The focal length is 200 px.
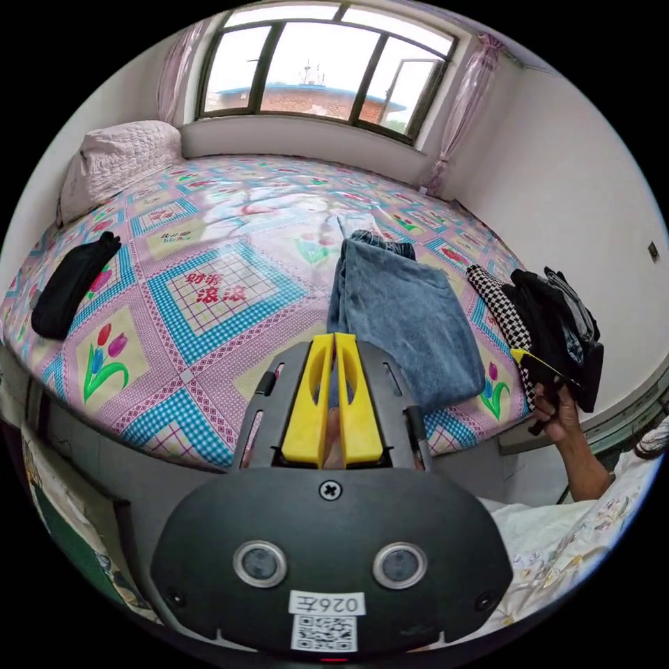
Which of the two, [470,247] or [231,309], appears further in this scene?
[470,247]

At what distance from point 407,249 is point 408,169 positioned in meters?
1.687

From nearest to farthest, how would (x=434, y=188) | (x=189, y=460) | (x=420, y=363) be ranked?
(x=189, y=460) < (x=420, y=363) < (x=434, y=188)

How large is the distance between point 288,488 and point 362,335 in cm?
23.1

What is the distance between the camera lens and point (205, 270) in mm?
331

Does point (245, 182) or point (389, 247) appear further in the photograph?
point (245, 182)

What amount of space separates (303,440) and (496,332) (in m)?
0.617

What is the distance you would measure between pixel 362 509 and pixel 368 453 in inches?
0.89

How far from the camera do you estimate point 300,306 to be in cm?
33.3

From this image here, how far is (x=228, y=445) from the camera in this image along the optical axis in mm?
200

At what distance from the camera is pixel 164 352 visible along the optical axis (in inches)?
9.09

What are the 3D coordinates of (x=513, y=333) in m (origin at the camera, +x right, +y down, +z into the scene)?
(0.494, -0.020, 0.417)

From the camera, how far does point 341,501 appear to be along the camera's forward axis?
0.044 meters

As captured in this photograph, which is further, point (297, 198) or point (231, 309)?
point (297, 198)

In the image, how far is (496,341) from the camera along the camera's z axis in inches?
17.15

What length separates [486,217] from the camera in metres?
1.247

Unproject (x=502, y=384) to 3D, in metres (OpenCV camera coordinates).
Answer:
(0.395, 0.105, 0.364)

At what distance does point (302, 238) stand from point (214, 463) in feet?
1.634

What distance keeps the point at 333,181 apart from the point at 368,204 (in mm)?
335

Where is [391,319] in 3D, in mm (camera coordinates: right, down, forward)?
(88, -34, 307)

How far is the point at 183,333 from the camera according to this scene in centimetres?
25.5

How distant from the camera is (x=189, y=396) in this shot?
214 mm

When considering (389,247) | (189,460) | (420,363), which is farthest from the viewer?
(389,247)
